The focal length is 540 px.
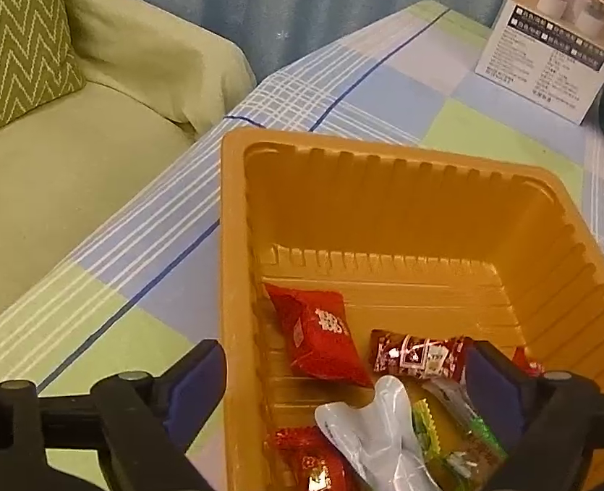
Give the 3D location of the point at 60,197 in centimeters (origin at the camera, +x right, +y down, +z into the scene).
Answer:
(-36.0, -6.8, 74.6)

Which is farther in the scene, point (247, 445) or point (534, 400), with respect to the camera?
point (247, 445)

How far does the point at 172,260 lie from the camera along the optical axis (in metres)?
0.298

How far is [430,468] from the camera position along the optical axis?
216 mm

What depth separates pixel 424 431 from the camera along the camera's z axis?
0.788ft

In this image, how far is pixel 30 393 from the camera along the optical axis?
8.9cm

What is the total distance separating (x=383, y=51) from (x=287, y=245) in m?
0.302

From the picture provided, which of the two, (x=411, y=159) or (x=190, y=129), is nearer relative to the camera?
(x=411, y=159)

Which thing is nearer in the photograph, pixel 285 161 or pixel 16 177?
pixel 285 161

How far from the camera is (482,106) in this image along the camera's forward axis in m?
0.494

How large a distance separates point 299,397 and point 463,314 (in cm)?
11.9

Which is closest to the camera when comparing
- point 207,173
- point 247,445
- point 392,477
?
point 247,445

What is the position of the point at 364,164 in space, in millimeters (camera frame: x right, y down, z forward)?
(34, -44, 294)

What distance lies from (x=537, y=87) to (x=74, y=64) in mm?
793

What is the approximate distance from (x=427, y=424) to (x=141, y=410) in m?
0.184

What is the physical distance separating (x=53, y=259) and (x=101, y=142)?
0.833 feet

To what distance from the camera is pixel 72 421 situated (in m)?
0.088

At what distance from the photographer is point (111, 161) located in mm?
822

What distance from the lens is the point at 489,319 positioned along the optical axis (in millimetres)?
316

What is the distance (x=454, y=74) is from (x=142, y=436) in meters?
0.529

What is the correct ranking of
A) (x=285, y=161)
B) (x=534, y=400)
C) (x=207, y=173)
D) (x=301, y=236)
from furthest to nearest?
(x=207, y=173) > (x=301, y=236) > (x=285, y=161) > (x=534, y=400)

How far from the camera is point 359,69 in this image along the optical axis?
484mm

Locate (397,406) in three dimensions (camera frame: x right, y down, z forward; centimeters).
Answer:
(4.1, 7.0, 22.6)
